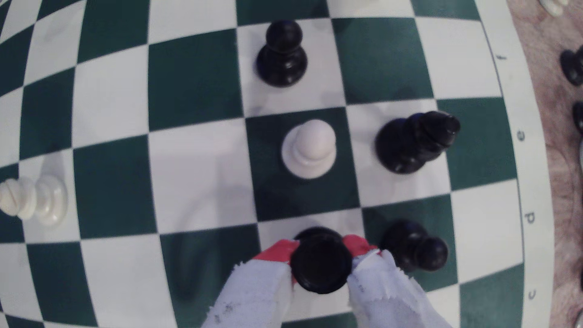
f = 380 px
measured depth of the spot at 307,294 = 124 millimeters
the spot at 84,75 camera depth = 129 millimeters
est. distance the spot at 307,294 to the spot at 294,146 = 51 millimeters
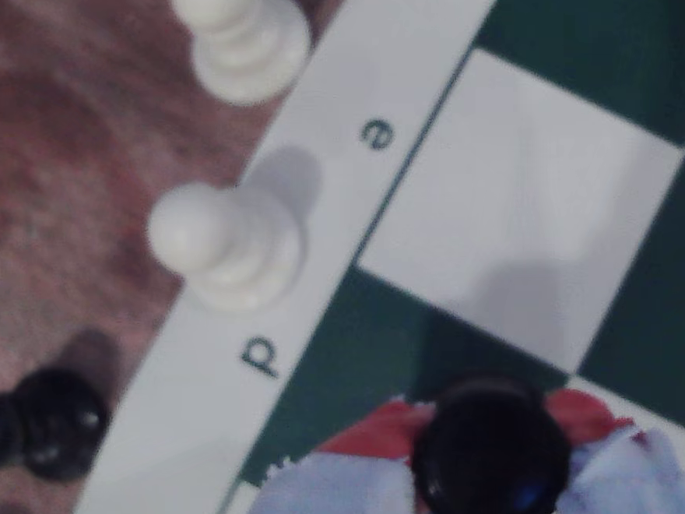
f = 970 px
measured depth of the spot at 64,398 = 139 millimeters
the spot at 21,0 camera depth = 156 millimeters
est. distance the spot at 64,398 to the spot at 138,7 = 64 millimeters
